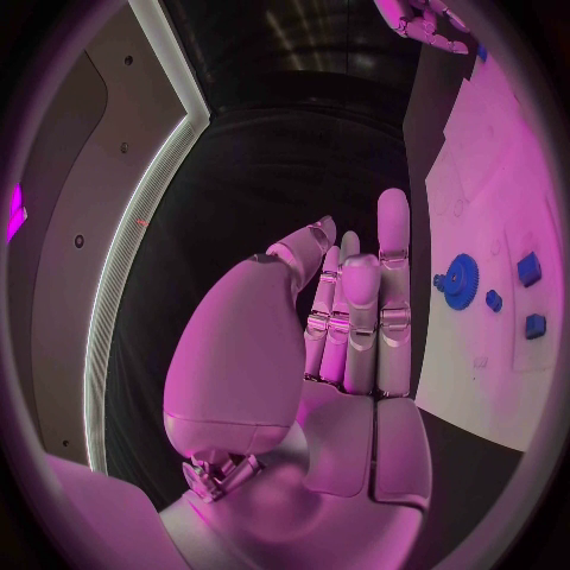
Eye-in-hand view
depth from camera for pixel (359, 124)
29.7 inches

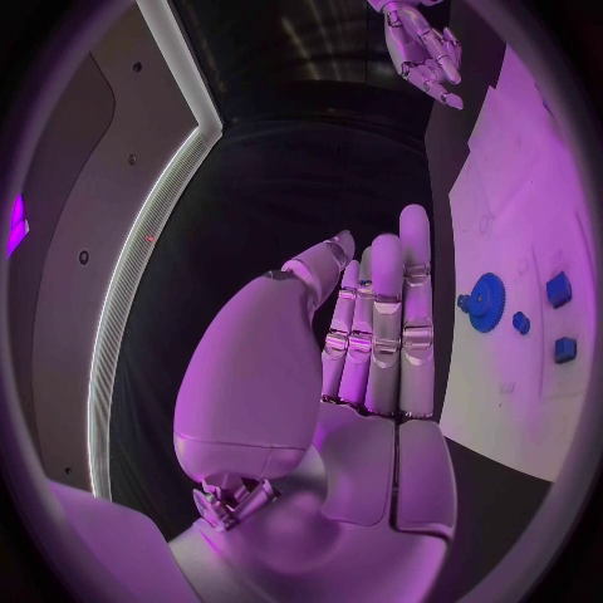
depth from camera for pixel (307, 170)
31.8 inches

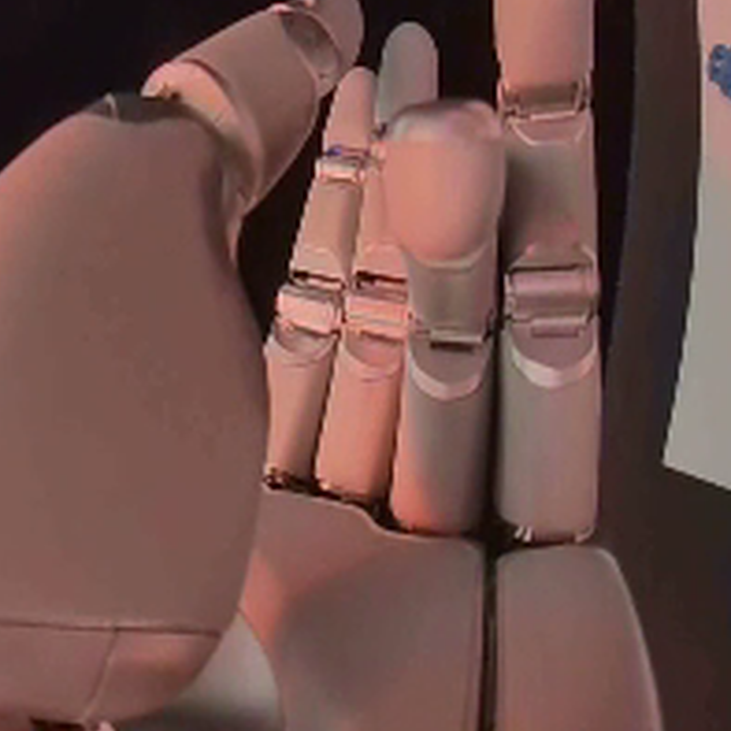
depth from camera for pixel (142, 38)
21.6 inches

